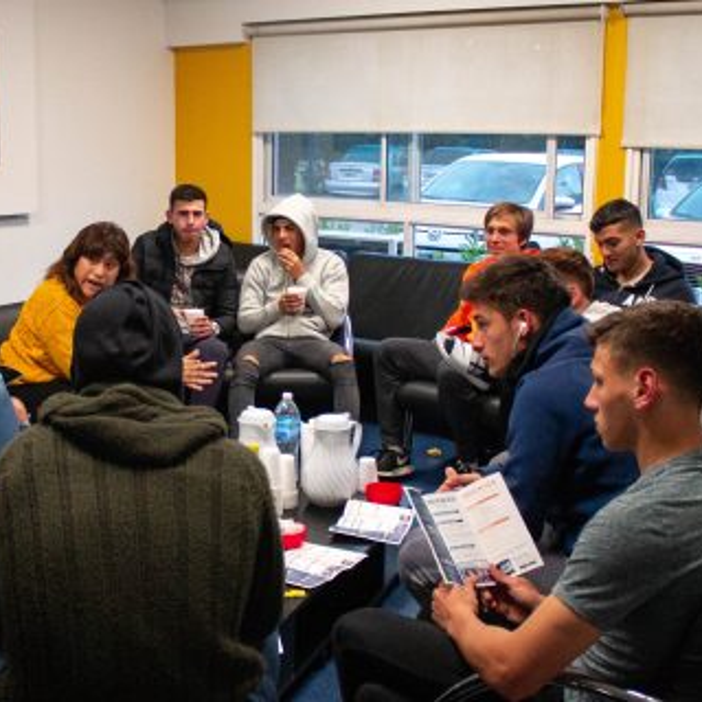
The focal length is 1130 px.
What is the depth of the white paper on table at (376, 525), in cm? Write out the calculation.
Endpoints: (338, 517), (410, 529)
True size ≈ 19.9 cm
Size in the image = √((410 − 338)² + (529 − 517)²) = 73 px
Distance = focal length × true size / size in the image = 1130 × 19.9 / 73 = 308.0 cm
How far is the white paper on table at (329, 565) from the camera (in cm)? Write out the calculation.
Endpoints: (284, 555), (367, 555)
True size ≈ 20.9 cm
Size in the image = 367 − 284 = 83 px
Distance = focal length × true size / size in the image = 1130 × 20.9 / 83 = 284.5 cm
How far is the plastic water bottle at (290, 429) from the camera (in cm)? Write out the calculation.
Endpoints: (288, 391), (288, 454)
True size ≈ 20.5 cm
Size in the image = 454 − 391 = 63 px
Distance = focal length × true size / size in the image = 1130 × 20.5 / 63 = 367.7 cm
